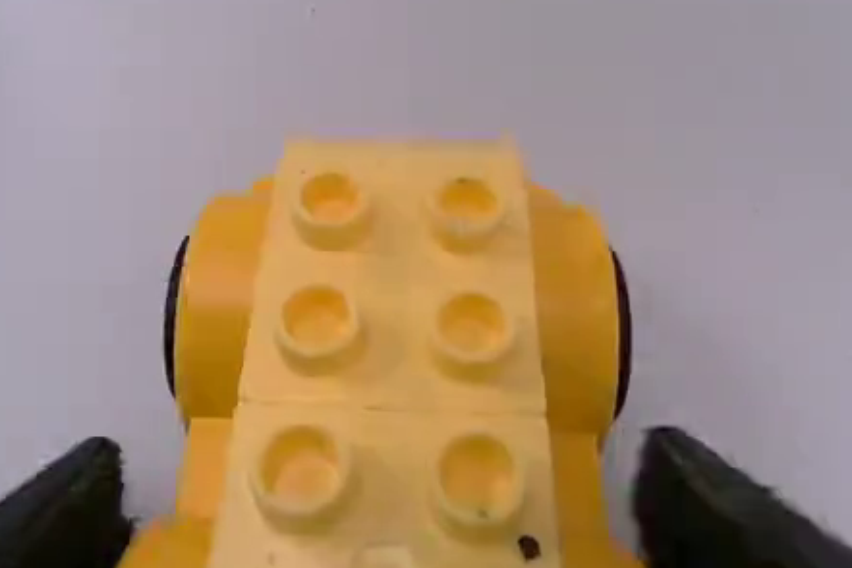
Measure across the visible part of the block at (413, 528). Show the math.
Actual size ≈ 3.0 cm
Edge pixels: (217, 528), (555, 528)
Size in pixels = 555 − 217 = 338 px
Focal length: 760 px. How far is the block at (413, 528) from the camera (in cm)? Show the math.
Distance from the camera = focal length × actual size / size in pixels = 760 × 3.0 / 338 = 6.7 cm
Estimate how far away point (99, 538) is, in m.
0.09
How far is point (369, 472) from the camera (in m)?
0.07
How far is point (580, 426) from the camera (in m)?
0.09
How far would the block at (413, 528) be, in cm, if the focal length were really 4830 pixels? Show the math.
Distance from the camera = focal length × actual size / size in pixels = 4830 × 3.0 / 338 = 42.9 cm
